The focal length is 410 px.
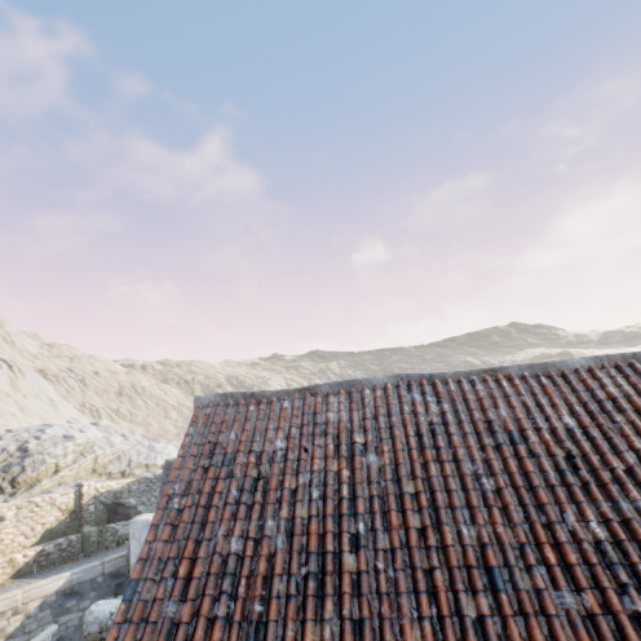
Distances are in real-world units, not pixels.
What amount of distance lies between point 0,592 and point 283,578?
57.2 feet

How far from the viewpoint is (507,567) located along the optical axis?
408 centimetres

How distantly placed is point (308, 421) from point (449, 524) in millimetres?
2438

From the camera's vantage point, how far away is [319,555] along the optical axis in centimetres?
447

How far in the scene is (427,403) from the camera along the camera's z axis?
6.10m

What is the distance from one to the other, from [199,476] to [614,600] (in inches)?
188

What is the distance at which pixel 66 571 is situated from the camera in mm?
16068

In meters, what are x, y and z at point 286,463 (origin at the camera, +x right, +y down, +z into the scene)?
(-0.48, 2.00, 5.58)

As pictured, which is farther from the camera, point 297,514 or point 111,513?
point 111,513

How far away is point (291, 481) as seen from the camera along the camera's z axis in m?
5.35

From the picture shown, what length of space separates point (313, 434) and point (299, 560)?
181cm

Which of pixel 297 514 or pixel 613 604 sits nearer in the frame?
pixel 613 604

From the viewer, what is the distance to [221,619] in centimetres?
401

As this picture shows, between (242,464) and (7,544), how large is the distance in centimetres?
1853

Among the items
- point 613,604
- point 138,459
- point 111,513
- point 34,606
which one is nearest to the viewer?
point 613,604

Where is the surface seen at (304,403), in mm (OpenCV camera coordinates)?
(-265, 1365, 6523)

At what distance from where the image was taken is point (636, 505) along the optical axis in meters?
4.43

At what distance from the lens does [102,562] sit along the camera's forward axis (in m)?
17.0

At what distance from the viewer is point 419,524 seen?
4.60 m

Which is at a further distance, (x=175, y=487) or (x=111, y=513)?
(x=111, y=513)

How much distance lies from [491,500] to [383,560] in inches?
56.2

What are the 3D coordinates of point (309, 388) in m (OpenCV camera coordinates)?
(-0.19, 1.16, 6.76)

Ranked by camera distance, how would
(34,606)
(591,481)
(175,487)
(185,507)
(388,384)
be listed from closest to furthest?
(591,481), (185,507), (175,487), (388,384), (34,606)
